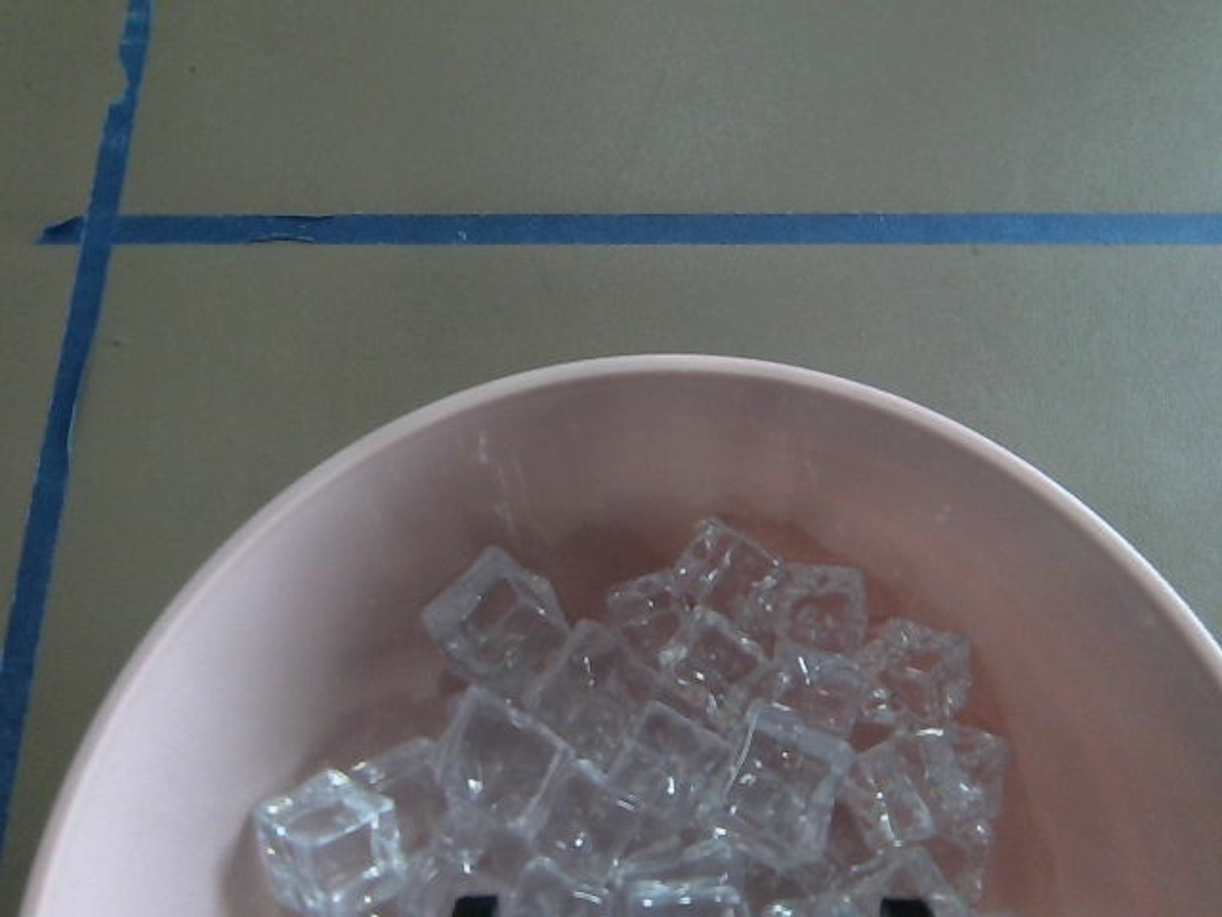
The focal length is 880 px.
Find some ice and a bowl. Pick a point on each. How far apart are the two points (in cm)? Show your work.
Ice: at (329, 835), depth ≈ 18.5 cm
Bowl: at (291, 663), depth ≈ 17.7 cm
Difference across the image ≈ 3.8 cm
Depth difference = 18.5 − 17.7 = 0.8 cm
Distance = √(difference across the image² + depth difference²) = √(3.8² + 0.8²) = 3.9 cm
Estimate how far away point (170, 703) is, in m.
0.151
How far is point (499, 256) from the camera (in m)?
0.269
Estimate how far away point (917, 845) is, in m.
0.190
